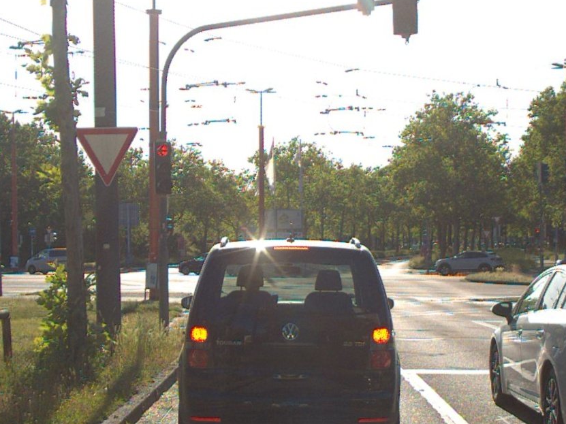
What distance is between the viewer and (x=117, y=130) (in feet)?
47.7

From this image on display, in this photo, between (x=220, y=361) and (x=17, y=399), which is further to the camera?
(x=17, y=399)

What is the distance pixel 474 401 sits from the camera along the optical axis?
11.7 metres

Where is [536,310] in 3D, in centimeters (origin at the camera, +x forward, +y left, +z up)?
(1022, -237, -88)

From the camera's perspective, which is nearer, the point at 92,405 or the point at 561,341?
the point at 561,341

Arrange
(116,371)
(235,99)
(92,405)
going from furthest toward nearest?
1. (235,99)
2. (116,371)
3. (92,405)

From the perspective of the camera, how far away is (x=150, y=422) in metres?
10.1

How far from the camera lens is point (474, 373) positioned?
48.1 feet

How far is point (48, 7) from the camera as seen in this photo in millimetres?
12618

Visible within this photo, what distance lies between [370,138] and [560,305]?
1172 inches

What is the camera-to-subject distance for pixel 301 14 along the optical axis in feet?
57.9

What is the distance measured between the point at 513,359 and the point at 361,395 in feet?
11.0

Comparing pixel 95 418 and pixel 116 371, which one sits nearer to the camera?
pixel 95 418

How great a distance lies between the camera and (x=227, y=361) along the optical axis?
798 centimetres

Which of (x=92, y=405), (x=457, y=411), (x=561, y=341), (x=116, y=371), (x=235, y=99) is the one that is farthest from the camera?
(x=235, y=99)

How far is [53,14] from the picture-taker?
40.5 ft

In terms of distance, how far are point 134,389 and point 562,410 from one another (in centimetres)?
442

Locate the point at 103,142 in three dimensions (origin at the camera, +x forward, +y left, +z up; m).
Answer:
(14.49, 2.35, 0.87)

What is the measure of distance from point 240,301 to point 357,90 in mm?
27663

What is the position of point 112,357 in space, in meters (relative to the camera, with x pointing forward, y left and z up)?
(13.67, 2.12, -1.73)

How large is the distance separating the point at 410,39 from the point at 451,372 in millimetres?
5283

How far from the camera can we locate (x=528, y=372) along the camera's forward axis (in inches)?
401

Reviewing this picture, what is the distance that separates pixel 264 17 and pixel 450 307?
17.7 m
